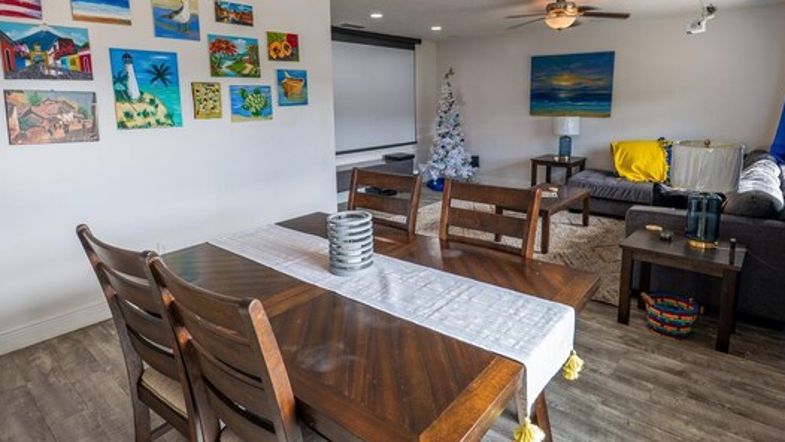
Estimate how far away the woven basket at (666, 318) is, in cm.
257.6
